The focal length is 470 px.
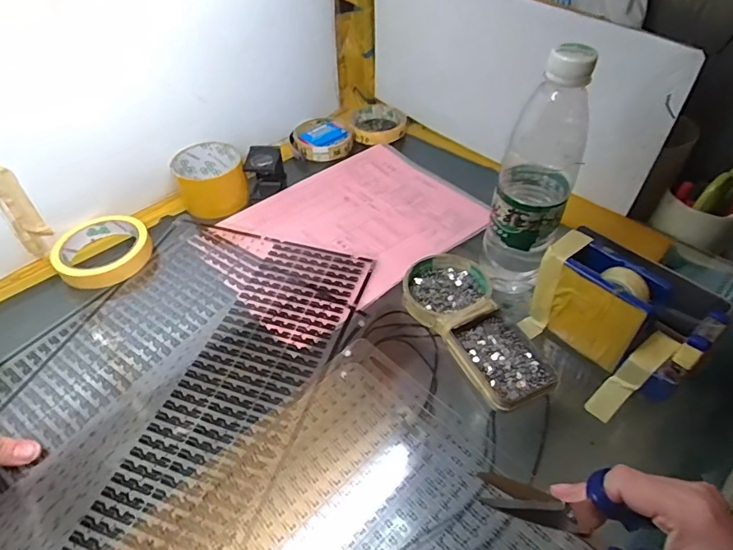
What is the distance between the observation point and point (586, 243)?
1.299ft

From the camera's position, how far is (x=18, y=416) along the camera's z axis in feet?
1.229

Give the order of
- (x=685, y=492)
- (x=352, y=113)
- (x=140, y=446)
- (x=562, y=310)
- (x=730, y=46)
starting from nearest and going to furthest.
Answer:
1. (x=685, y=492)
2. (x=140, y=446)
3. (x=562, y=310)
4. (x=730, y=46)
5. (x=352, y=113)

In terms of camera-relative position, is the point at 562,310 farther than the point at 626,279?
Yes

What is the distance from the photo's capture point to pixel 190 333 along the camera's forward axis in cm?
43.4

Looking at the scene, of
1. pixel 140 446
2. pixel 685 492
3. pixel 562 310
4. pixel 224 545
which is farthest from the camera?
pixel 562 310

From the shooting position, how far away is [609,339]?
1.271 ft

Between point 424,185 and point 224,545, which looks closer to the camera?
point 224,545

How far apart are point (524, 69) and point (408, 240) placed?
0.707 feet

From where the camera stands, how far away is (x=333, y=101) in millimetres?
695

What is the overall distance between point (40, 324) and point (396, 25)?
1.790 feet

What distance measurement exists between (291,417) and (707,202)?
0.467m

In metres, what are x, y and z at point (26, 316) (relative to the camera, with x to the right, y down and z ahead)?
(-0.352, 0.043, 0.488)

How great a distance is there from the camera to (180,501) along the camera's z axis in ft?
1.085

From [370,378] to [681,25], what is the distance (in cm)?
47.6

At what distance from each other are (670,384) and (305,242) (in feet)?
1.180

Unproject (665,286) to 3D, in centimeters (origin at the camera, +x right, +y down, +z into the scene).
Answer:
(23.2, 0.9, 36.6)

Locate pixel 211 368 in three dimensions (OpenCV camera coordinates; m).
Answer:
(-0.134, 0.080, 0.406)

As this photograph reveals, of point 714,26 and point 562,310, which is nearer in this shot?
point 562,310

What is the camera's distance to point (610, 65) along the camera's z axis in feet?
1.463

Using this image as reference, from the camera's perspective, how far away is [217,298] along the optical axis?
46.1 cm

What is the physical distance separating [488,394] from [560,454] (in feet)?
0.811

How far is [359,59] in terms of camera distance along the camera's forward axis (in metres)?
0.674
